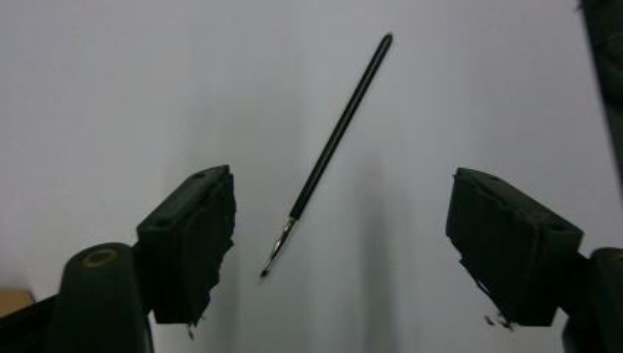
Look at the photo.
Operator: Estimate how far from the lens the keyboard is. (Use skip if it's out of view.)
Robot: skip
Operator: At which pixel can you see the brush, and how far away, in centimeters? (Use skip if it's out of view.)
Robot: <338, 133>, 17.6 centimeters
